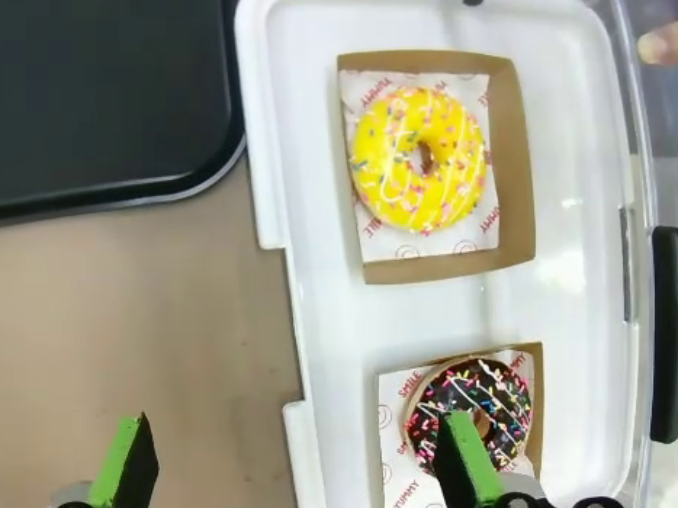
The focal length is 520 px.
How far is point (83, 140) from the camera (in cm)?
30.0
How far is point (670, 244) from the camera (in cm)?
17.8
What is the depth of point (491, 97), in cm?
35.7
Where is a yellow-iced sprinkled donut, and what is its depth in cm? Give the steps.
Position in the image: (417, 151)
Opposite edges: (402, 227), (436, 92)
Apparent span = sqrt((436 - 402)^2 + (227 - 92)^2) = 139 px
Actual span ≈ 8.9 cm
Depth = focal length * actual span / apparent span = 520 * 8.9 / 139 = 33.3 cm
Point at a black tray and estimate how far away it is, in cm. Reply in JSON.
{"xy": [55, 68], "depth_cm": 29.2}
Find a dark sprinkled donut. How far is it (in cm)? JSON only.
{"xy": [471, 383], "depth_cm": 33.2}
